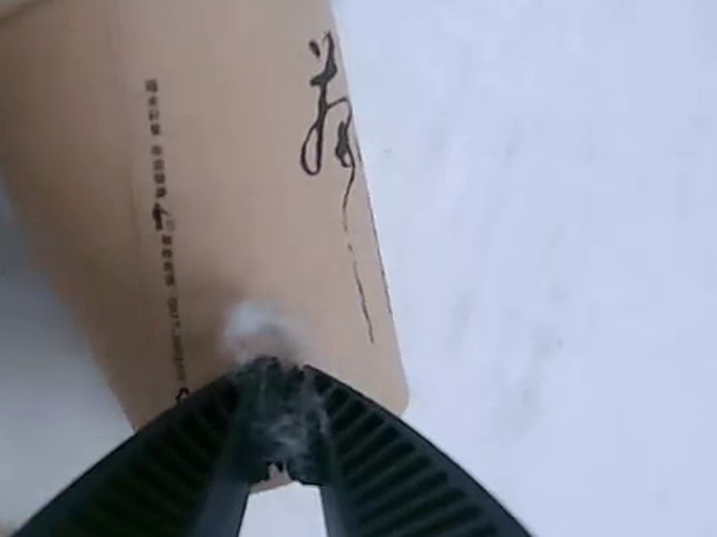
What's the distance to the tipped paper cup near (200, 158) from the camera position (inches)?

about 5.1 in

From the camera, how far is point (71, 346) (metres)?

about 0.170 m

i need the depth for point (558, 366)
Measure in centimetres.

about 20.6 cm

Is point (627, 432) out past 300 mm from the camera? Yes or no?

no

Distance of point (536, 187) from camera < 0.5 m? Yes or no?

yes

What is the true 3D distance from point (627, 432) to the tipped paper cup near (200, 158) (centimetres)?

about 14.4 cm

